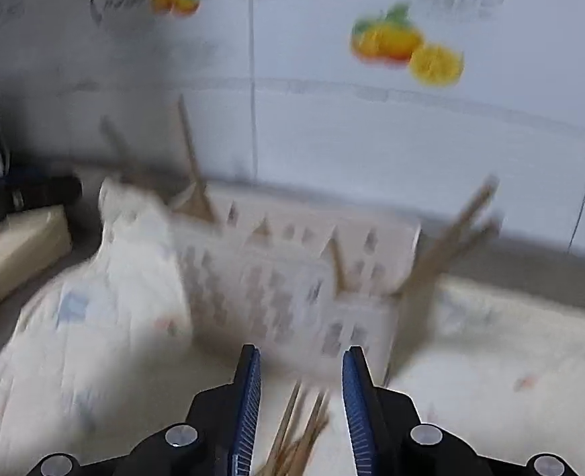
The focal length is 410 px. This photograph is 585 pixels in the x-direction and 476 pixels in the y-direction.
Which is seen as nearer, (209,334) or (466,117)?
(466,117)

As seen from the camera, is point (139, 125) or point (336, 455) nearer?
point (336, 455)

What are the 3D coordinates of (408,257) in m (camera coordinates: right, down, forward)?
(0.086, 0.014, 0.302)

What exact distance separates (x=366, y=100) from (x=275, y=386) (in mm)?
269

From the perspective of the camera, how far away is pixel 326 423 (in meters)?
0.314

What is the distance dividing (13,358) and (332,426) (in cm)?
33.8

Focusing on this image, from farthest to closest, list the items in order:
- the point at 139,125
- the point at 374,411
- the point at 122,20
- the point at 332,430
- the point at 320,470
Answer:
1. the point at 139,125
2. the point at 122,20
3. the point at 332,430
4. the point at 320,470
5. the point at 374,411

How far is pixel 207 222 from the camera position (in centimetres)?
36.6

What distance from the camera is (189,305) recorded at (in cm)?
36.8

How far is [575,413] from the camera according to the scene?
29.2cm

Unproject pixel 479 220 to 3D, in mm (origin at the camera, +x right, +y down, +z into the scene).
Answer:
(176, -18, 362)

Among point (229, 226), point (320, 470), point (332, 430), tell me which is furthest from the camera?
point (229, 226)

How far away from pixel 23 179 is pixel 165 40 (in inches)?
12.28

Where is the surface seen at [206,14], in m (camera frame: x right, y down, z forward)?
(-0.088, -0.230, 0.375)

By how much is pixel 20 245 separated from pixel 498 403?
594 millimetres

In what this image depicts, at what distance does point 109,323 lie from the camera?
0.411 meters

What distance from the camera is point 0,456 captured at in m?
0.257

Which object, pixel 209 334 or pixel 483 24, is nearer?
pixel 483 24

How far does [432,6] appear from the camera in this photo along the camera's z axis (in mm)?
291

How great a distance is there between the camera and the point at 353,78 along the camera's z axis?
352 millimetres

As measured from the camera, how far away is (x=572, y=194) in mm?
310

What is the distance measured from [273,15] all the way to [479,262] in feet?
0.984

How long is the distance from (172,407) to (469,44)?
397 millimetres
